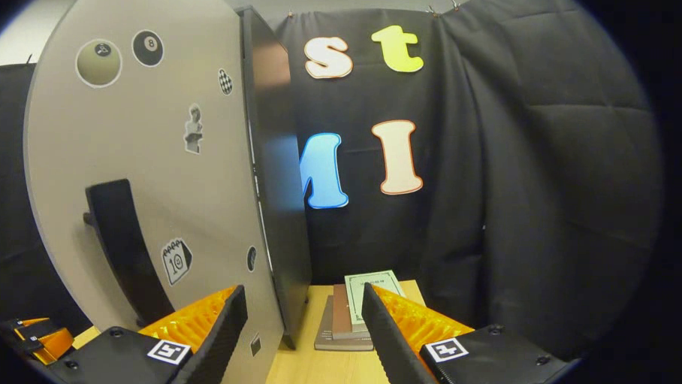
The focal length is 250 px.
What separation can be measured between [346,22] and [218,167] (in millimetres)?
972

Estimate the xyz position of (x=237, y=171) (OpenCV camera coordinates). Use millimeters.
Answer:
(-142, -32, 307)

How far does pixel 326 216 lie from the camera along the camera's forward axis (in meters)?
0.846

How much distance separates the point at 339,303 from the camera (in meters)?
0.633

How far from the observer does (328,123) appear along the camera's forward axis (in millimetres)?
817

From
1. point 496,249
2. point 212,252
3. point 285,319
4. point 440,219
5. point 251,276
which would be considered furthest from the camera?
point 440,219

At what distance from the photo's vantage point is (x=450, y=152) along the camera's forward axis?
82.3cm

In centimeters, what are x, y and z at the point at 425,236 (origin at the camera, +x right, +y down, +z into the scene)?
(33.3, 19.2, 87.6)

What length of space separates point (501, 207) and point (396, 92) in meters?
0.606

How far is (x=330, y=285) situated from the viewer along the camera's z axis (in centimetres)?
88.1

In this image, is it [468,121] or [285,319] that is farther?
[468,121]

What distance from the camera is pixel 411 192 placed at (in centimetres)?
85.9

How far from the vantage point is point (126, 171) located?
0.374 ft

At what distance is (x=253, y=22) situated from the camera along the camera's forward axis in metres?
0.318

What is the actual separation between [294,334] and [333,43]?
1116mm

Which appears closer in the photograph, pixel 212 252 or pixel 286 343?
pixel 212 252

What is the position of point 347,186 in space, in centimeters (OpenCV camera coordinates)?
(2.3, -2.1, 84.4)

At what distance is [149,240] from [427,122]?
0.916m

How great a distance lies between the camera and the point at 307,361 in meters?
0.456

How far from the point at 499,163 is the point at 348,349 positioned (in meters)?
0.799

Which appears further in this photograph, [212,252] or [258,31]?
[258,31]

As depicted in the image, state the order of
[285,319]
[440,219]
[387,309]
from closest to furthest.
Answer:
[387,309] → [285,319] → [440,219]

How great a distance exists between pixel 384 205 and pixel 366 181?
0.121 m
